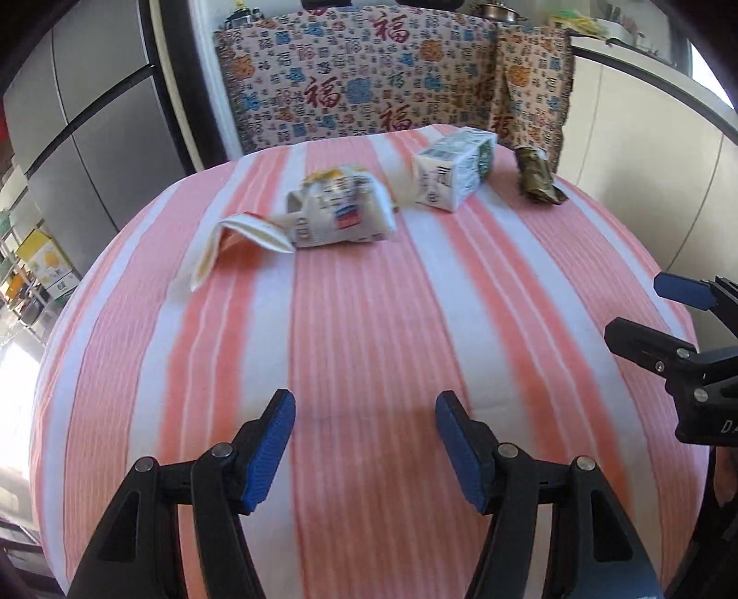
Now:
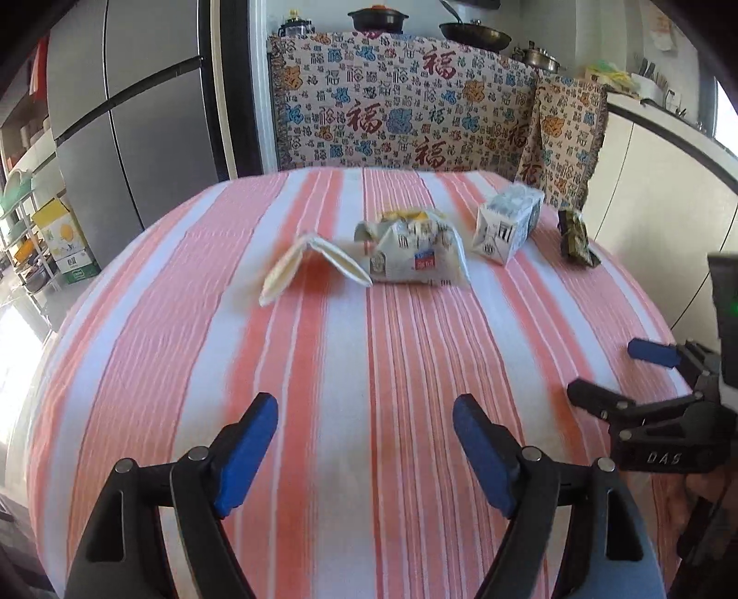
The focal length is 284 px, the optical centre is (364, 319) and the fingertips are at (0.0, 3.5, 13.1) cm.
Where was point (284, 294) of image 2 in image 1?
[217, 276]
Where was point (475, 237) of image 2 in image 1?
[417, 188]
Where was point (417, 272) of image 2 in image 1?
[343, 231]
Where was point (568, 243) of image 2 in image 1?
[526, 180]
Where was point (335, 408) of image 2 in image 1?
[256, 382]
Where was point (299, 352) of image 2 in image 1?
[228, 330]
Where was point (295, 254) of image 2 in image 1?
[213, 236]
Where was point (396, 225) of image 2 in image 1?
[314, 187]
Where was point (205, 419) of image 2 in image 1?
[153, 408]
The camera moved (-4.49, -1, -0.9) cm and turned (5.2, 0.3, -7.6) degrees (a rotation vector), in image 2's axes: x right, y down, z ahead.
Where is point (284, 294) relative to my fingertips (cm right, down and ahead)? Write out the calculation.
Match in image 1: (217, 276)
Lens distortion: too large to triangulate
Depth: about 19.6 cm
Right of the camera: about -5.7 cm
Down from the camera: about -1.8 cm
Offset = (right, down, depth) - fingertips = (-5.7, -1.8, 19.6) - (0.0, 3.5, 13.1) = (-5.7, -5.3, 6.5) cm
Between the fingers? no
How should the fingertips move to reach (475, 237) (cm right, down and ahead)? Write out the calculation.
Match in image 1: (417, 188)
Lens distortion: too large to triangulate
Depth: about 23.5 cm
Right of the camera: about 10.0 cm
Down from the camera: about -7.4 cm
Offset = (right, down, depth) - fingertips = (10.0, -7.4, 23.5) - (0.0, 3.5, 13.1) = (10.0, -10.9, 10.4) cm
Between the fingers? no
